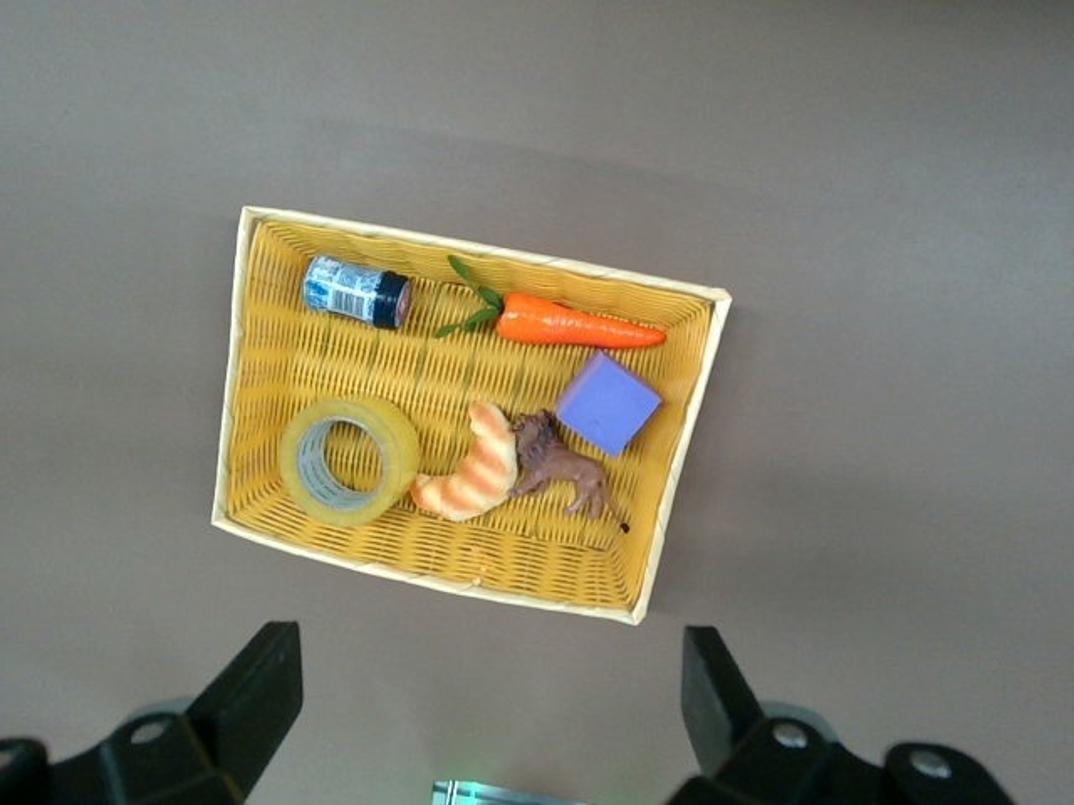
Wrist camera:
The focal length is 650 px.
**Question:** If you scatter-plot the objects' pixel coordinates on matplotlib's default y-up axes without inverting them, which of the tape or the toy carrot is plotted lower?
1) the tape
2) the toy carrot
**Answer:** 2

**Question:** A pointer held at the purple block near x=606, y=403 should indicate the tape. Which way in the image does it aim horizontally, right or left?
1) right
2) left
**Answer:** 2

**Question:** If the robot must leave behind whichever item appears nearer the bottom of the photo, which of the toy carrot or the tape does it take?
1) the toy carrot
2) the tape
**Answer:** 1

**Question:** Which vertical line of a 3x3 composition grid lies farther from the tape: left or right?
1) left
2) right
**Answer:** 2

